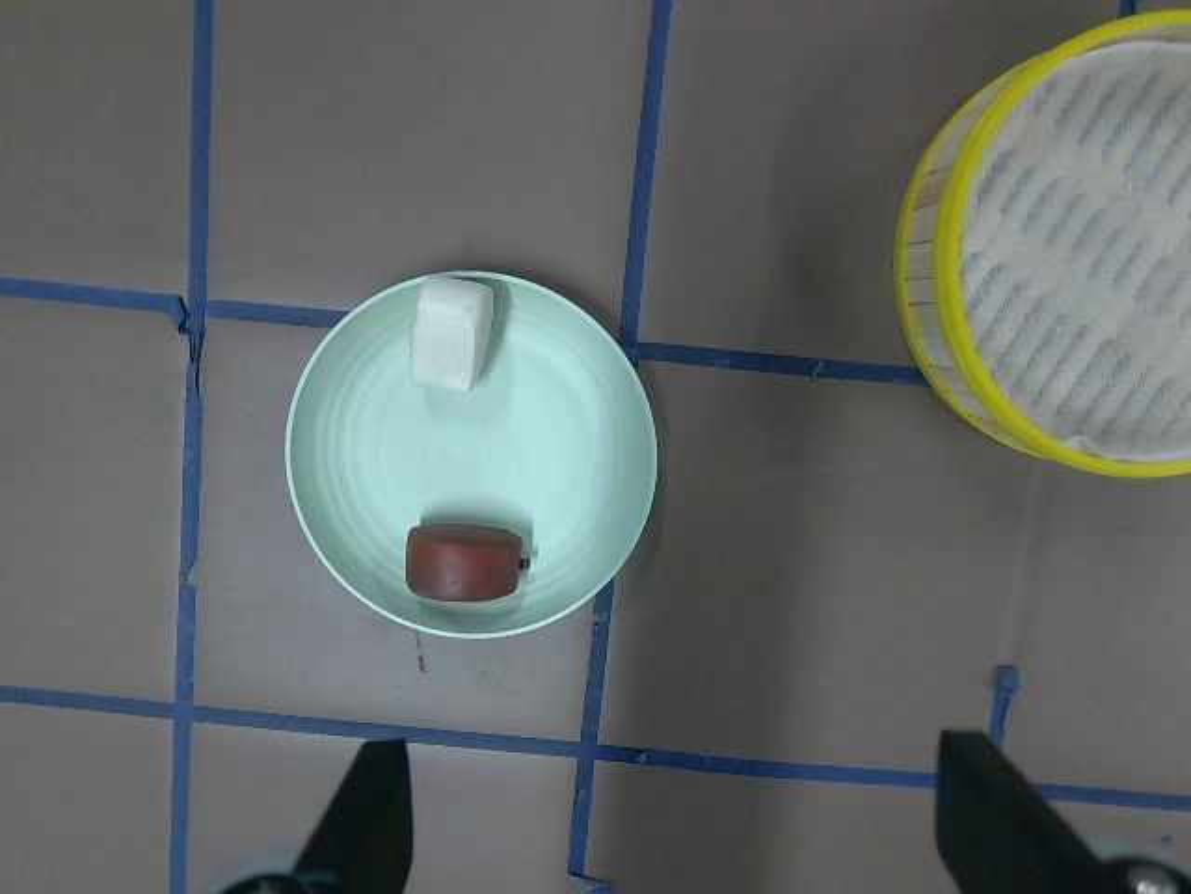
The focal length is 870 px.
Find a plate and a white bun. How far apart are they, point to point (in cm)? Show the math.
Plate: pixel (549, 436), depth: about 49.0 cm
White bun: pixel (456, 336), depth: about 44.5 cm
Difference across the image: about 6.8 cm
Depth difference = 49.0 - 44.5 = 4.5 cm
Total distance = sqrt(difference across the image^2 + depth difference^2) = sqrt(6.8^2 + 4.5^2) = 8.2 cm
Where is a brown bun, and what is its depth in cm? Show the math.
Pixel: (468, 563)
Edges: (467, 526), (467, 602)
Size in the image = 602 - 526 = 76 px
Real size: about 4.2 cm
Distance = focal length * real size / size in the image = 870 * 4.2 / 76 = 48.1 cm
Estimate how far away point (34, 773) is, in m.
0.543
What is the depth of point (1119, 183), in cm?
43.4
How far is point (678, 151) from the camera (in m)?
0.461
